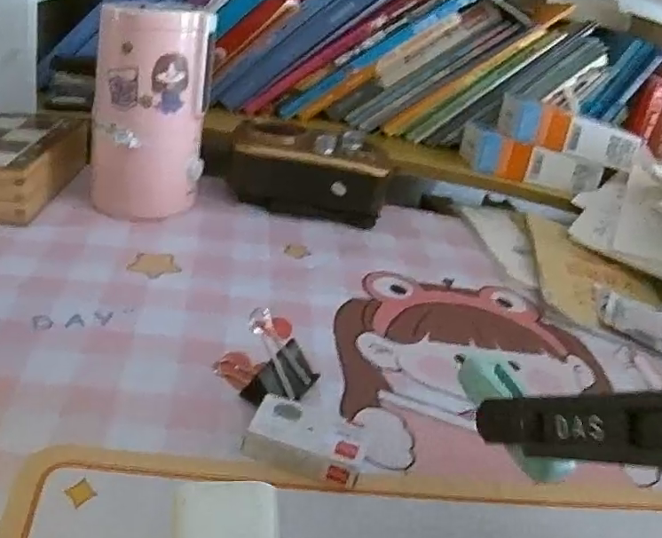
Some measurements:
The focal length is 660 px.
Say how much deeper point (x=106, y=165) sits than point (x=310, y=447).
18.9 cm
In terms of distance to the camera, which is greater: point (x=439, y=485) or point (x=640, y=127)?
point (x=640, y=127)
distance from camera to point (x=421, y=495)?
29.9 cm
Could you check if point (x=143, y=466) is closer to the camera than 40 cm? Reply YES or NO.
YES
